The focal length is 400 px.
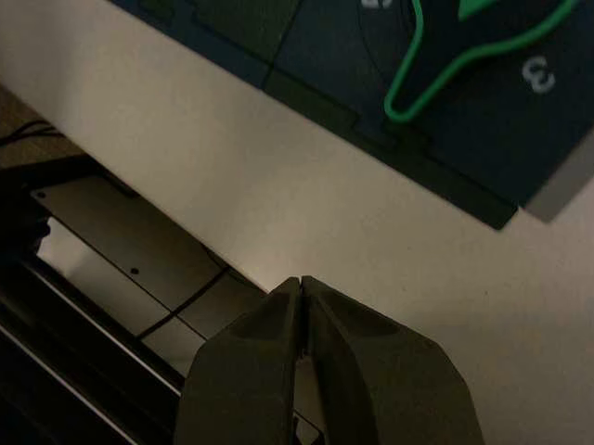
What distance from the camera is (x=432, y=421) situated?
70 millimetres

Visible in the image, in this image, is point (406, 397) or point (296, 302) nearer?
point (406, 397)

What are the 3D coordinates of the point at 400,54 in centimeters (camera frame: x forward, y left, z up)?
(13.0, -3.4, 5.5)

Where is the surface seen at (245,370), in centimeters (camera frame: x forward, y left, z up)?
(7.5, 1.0, -2.8)

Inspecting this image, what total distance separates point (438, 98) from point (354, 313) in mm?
76

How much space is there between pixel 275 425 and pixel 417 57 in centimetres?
10.4

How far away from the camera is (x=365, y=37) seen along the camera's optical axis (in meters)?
0.13

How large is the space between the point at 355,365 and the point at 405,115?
74mm

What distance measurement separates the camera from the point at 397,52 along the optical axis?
0.426 ft

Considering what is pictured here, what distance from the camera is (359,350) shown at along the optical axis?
8.2cm

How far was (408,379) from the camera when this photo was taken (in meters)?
0.07

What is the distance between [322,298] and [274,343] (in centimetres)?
3.2

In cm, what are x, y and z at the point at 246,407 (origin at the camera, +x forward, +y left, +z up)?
(6.9, 0.9, -3.3)

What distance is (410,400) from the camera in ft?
0.23

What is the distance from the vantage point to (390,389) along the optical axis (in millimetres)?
71

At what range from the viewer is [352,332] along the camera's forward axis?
0.09 metres

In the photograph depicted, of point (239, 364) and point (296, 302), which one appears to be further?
point (296, 302)

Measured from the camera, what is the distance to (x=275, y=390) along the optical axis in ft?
0.23

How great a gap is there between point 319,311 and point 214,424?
46 mm
